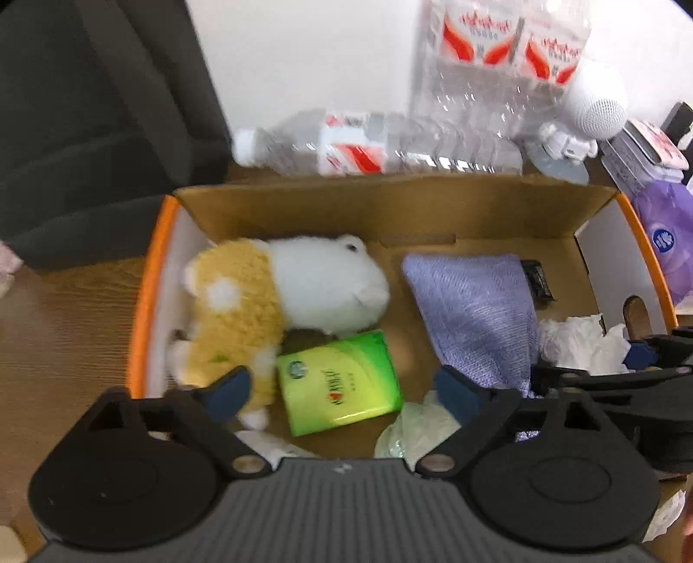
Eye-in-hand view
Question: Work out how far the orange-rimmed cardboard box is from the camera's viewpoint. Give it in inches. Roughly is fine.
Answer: approx. 8 inches

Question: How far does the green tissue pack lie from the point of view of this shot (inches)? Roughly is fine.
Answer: approx. 7 inches

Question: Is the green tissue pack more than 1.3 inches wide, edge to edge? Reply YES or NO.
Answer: YES

